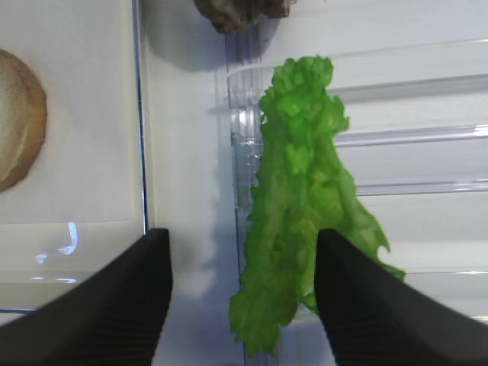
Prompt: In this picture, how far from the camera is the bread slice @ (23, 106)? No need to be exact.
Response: Roughly 9 inches from the viewpoint.

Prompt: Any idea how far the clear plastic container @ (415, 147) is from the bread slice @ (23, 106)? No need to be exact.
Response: Roughly 9 inches in a straight line.

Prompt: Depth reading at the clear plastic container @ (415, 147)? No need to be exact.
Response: Depth: 8 inches.

